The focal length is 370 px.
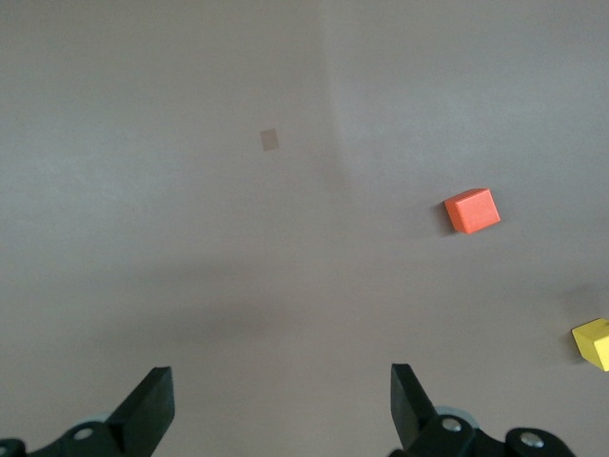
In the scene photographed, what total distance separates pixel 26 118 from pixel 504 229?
0.737 m

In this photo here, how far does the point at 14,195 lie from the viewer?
56.1cm

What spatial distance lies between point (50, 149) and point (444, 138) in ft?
1.932

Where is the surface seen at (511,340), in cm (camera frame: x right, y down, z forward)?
(31.7, 16.7, 56.9)

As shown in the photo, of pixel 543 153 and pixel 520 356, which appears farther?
pixel 520 356

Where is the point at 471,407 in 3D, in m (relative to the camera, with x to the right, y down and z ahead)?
(0.260, 0.277, 0.581)

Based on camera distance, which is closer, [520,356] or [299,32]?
[299,32]

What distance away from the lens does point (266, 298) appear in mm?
570

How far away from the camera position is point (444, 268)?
55.8cm

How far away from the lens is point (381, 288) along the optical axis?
564 millimetres

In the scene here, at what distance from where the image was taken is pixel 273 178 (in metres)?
0.549

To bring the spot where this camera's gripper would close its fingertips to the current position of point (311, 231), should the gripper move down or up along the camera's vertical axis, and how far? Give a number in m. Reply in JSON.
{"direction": "up", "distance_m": 0.063}

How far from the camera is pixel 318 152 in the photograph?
543 millimetres

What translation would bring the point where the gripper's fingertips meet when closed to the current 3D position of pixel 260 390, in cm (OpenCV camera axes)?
(-6.5, 19.0, 42.2)

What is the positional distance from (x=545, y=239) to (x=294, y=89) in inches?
17.17

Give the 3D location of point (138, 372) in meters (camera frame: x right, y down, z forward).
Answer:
(-0.271, 0.225, 0.588)

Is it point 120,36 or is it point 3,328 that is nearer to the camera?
point 120,36

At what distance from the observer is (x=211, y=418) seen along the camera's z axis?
59.4 cm

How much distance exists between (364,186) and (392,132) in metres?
0.087

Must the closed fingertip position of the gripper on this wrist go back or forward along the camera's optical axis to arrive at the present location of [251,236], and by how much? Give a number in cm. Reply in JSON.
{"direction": "forward", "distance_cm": 39.5}

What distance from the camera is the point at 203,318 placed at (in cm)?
57.6

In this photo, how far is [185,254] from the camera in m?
0.565

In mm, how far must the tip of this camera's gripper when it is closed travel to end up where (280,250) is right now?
399

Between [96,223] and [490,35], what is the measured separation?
2.113 ft

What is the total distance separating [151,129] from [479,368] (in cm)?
62.2
